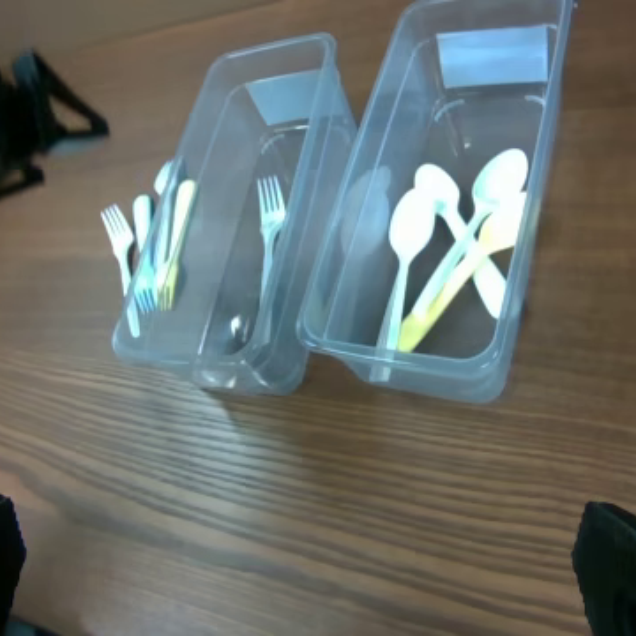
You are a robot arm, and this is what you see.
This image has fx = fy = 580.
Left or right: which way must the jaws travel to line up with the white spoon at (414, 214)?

Right

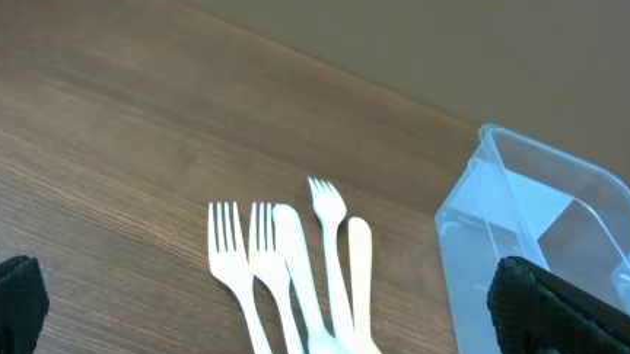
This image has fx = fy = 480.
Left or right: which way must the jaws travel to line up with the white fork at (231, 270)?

Left

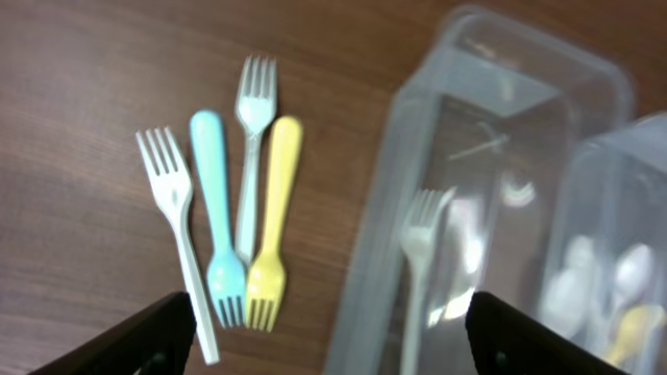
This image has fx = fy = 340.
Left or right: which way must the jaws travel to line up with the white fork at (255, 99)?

Left

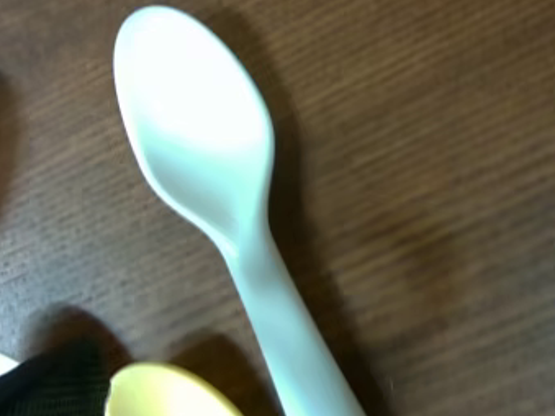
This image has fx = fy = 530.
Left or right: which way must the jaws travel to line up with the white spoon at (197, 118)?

Left

